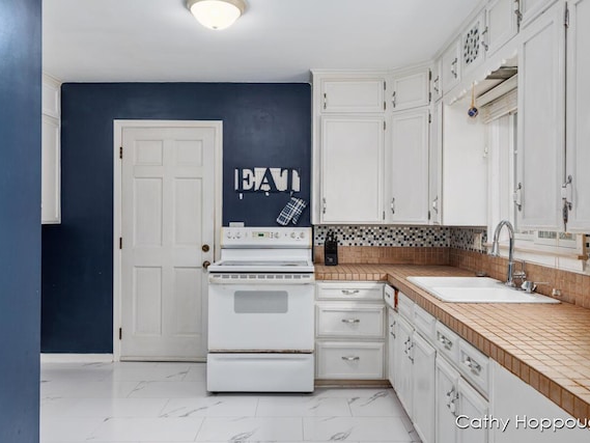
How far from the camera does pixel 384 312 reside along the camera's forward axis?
3.20 meters

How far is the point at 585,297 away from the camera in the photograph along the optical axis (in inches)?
75.1

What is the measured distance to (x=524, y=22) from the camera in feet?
6.19

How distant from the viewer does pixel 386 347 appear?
320cm

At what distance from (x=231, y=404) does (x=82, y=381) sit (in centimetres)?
124

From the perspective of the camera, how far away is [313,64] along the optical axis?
3.38 metres

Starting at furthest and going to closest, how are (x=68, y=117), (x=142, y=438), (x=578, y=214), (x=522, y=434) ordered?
(x=68, y=117)
(x=142, y=438)
(x=578, y=214)
(x=522, y=434)

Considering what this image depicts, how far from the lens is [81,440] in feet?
8.24

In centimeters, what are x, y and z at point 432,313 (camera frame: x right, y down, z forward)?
(62, 41, 205)

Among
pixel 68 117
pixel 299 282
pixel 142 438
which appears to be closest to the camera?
pixel 142 438

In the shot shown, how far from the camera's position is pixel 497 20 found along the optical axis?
217 cm

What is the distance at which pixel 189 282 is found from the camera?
385 centimetres

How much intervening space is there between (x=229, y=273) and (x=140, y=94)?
70.5 inches

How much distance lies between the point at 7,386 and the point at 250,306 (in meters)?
1.71

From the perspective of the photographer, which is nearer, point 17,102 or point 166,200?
point 17,102

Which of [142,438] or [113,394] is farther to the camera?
[113,394]

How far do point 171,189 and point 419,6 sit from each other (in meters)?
2.36

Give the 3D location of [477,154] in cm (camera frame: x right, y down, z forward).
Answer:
(121, -45, 306)

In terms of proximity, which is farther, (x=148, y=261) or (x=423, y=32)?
(x=148, y=261)

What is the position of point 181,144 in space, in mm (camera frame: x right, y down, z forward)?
(-945, -640, 3833)

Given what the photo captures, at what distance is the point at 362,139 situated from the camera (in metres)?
3.51

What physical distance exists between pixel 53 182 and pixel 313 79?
2.25 metres

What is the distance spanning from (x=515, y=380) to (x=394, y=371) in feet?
5.72
